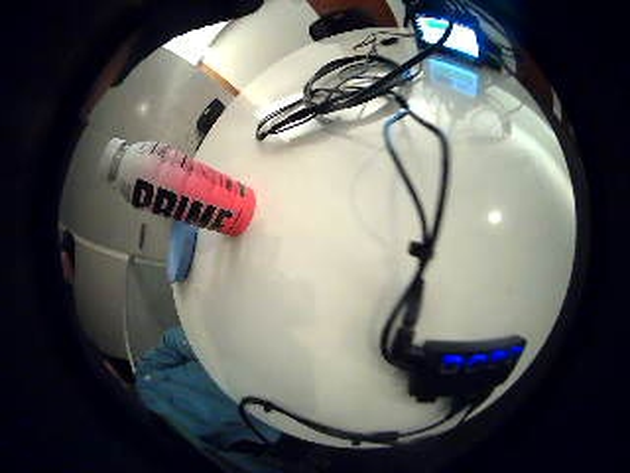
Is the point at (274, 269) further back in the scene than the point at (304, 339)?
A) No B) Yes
B
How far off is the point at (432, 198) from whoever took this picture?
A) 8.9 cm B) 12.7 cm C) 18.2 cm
A
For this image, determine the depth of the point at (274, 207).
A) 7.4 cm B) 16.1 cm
B
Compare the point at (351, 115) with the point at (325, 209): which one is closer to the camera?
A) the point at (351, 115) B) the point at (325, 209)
B
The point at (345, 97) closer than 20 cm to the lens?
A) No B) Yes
B
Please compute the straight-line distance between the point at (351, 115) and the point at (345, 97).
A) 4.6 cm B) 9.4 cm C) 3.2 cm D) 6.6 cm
C
